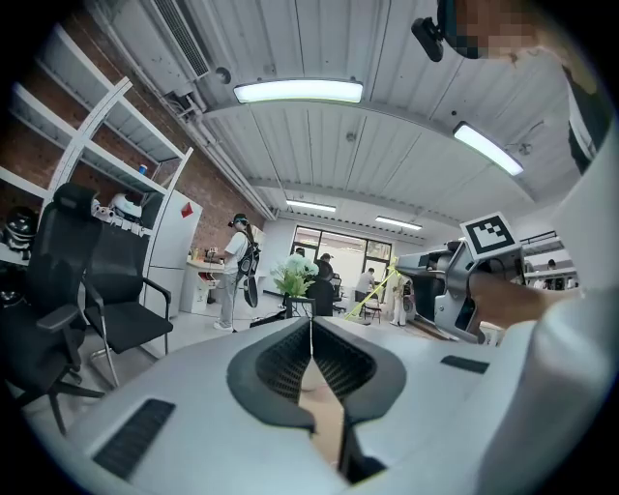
**The surface at column 287, row 218 or the surface at column 241, row 235: which one is farther away from the camera?**
the surface at column 287, row 218

**Could you work out the distance between the surface at column 287, row 218 and the surface at column 250, row 312?**
about 3.09 m

**Does the surface at column 281, row 279 lie beyond 0.2 m of the camera?**
yes

**Tell me by how much the surface at column 266, row 188 is farther from the camera than the surface at column 225, row 132.**
about 1.37 m

